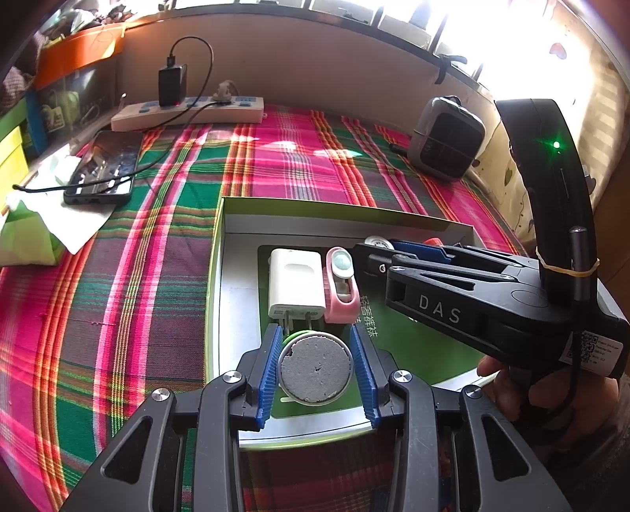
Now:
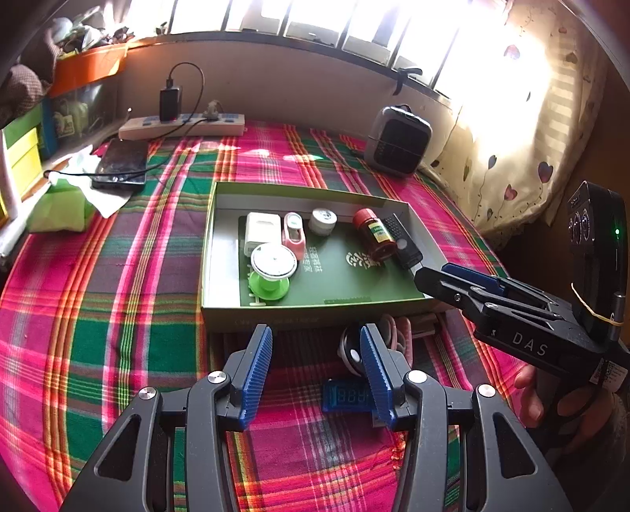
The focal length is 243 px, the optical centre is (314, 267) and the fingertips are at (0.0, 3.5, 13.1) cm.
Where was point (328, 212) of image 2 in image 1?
[383, 241]
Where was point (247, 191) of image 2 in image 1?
[269, 209]
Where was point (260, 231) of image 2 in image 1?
[292, 283]
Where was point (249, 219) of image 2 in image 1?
[275, 261]
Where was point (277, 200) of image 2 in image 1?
[311, 222]
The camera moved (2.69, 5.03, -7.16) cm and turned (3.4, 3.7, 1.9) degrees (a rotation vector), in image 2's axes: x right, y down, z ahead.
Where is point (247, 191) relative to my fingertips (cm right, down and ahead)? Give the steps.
In image 1: (269, 209)
Lens distortion: too large to triangulate
Depth by eye ≈ 23.7 cm
Right of the camera ≈ -6.9 cm
Down from the camera ≈ -7.9 cm
Offset = (right, down, depth) - fingertips = (-6.9, -7.9, 23.7) - (0.0, 3.5, 13.1) = (-6.9, -11.4, 10.6) cm
Between the fingers? no
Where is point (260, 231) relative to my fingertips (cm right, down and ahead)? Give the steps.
In image 1: (292, 283)
Lens distortion: small
Corrected for the turn = (292, 283) rotated by (-3.4, -3.7, -1.9) degrees = (277, 299)
Disparity in y = 299 - 231 = 68 px
Pixels from centre = 299 - 267 = 32 px
Depth = (focal length · move down - pixels from centre · move ahead) / disparity = (243 · 5.03 - 32 · (-7.16)) / 68 = (1222.29 - (-229.12)) / 68 = 1451.41 / 68 = 21.3 cm
Right of the camera = (x - centre x) · depth / focal length = (260 - 314) · 21.3 / 243 = -4.7 cm
Down from the camera = (y - centre y) · depth / focal length = (231 - 267) · 21.3 / 243 = -3.2 cm
Offset = (right, down, depth) - fingertips = (-4.7, -3.2, 21.3) - (0.0, 3.5, 13.1) = (-4.7, -6.7, 8.2) cm
Between the fingers? no
